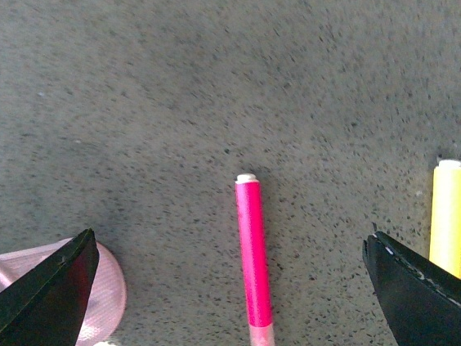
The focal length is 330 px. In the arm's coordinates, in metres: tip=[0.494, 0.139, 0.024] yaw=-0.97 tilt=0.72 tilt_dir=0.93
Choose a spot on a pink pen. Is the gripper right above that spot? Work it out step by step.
Pink pen: at (247, 184)
Going straight down, the gripper lands at: (259, 228)
Offset right in the picture ≈ -0.007 m
Offset up in the picture ≈ 0.028 m
Picture right, in the arm's axes = (cos(yaw), sin(yaw)) = (cos(-0.97), sin(-0.97)) = (0.565, -0.825)
Picture up, in the arm's axes = (-sin(yaw), cos(yaw)) = (0.825, 0.565)
Move = offset right * picture right + offset up * picture up = -0.007 * (0.565, -0.825) + 0.028 * (0.825, 0.565) = (0.019, 0.022) m
New position = tip + move = (0.494, 0.139) + (0.019, 0.022) = (0.513, 0.161) m
Distance to move = sqrt(0.019^2 + 0.022^2) = 0.029 m
Lined up (within 0.02 m)? 0.029 >= 0.02, so no
